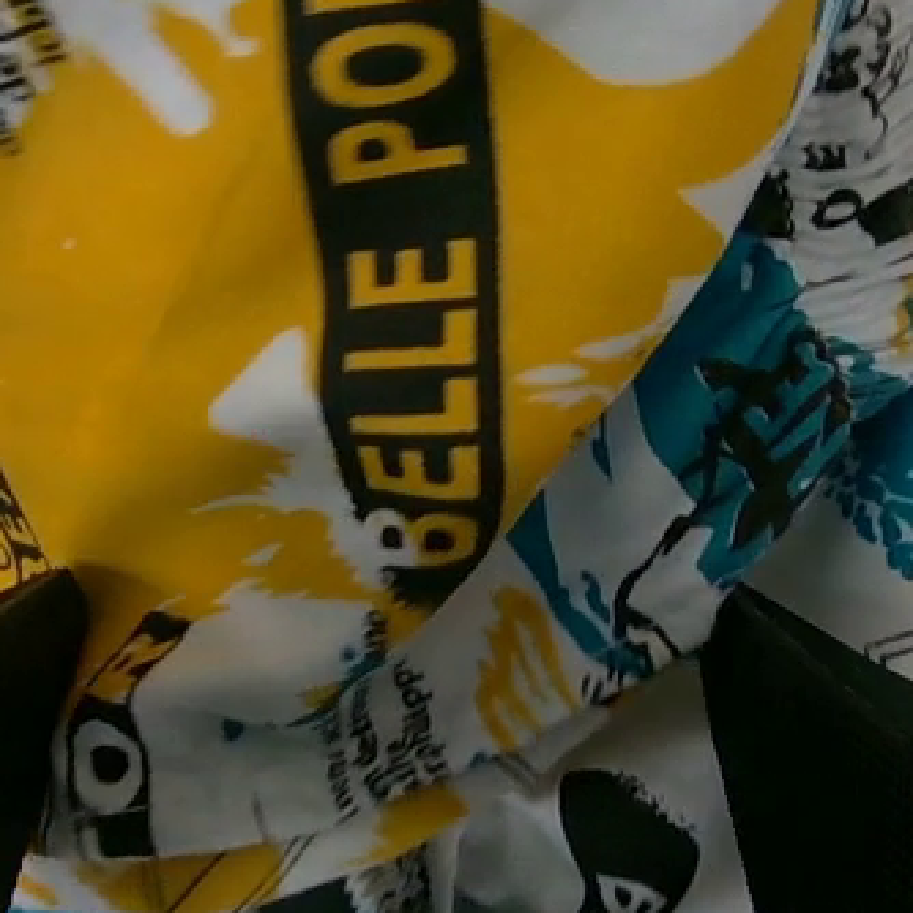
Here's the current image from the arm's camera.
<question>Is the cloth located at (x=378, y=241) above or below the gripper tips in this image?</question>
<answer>Above</answer>
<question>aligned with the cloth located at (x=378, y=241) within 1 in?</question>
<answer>No</answer>
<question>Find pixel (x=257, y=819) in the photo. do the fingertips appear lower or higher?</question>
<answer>Higher</answer>
